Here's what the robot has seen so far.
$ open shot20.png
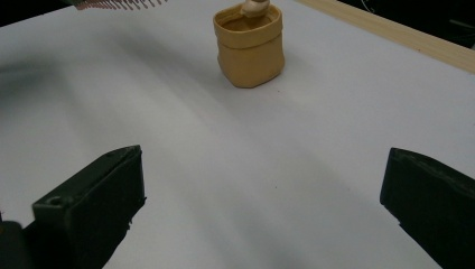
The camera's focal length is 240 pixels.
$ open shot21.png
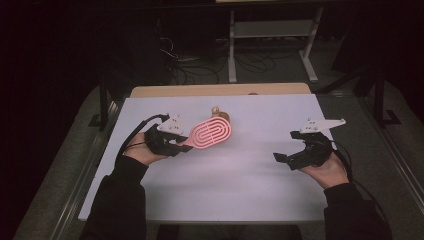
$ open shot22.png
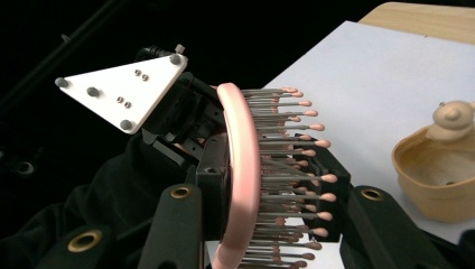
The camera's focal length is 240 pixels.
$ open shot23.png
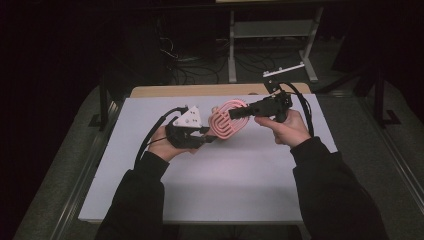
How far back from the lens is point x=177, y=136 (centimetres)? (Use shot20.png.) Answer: 26.9
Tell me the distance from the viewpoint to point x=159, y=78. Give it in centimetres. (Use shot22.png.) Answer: 15.2
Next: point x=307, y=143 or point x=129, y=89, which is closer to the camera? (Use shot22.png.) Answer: point x=307, y=143
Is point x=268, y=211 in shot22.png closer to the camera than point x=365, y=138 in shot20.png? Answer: yes
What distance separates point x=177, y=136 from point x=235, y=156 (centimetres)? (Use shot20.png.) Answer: 7.1
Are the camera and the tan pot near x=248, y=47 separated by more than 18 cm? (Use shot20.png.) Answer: yes
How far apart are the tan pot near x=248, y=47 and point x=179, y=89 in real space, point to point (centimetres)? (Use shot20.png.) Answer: 10.8
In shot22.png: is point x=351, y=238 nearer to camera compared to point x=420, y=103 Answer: yes
